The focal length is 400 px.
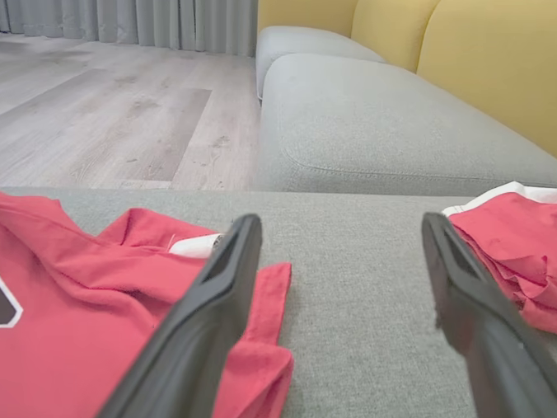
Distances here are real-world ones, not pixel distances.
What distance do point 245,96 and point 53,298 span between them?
2109 millimetres

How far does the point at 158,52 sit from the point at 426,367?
3.34 meters

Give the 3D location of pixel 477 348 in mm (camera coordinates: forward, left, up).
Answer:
(74, -38, -27)

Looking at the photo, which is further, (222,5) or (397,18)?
(222,5)

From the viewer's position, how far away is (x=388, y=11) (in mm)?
1870

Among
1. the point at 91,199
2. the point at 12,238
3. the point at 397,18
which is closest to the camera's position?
the point at 12,238

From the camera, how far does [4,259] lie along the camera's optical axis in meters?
0.24

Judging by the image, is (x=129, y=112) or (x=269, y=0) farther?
(x=269, y=0)

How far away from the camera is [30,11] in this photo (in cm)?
324.2

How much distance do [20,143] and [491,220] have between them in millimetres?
1517

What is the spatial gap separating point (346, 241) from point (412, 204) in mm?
127

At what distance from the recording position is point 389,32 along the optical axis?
1818 millimetres

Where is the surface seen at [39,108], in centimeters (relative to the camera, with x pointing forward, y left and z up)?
(175.7, 96.2, 41.1)

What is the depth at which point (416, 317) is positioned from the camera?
244 mm

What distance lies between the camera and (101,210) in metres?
0.37

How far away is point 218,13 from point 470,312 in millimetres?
3645

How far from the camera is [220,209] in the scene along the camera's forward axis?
377mm

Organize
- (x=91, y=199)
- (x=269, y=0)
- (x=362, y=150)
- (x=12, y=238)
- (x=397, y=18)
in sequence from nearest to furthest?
1. (x=12, y=238)
2. (x=91, y=199)
3. (x=362, y=150)
4. (x=397, y=18)
5. (x=269, y=0)

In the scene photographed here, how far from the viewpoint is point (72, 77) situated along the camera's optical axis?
2259mm

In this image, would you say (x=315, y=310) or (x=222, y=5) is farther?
(x=222, y=5)

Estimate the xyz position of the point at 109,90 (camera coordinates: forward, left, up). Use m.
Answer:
(2.092, 0.823, 0.587)

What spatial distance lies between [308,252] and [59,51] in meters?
3.14

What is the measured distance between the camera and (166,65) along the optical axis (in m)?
2.74
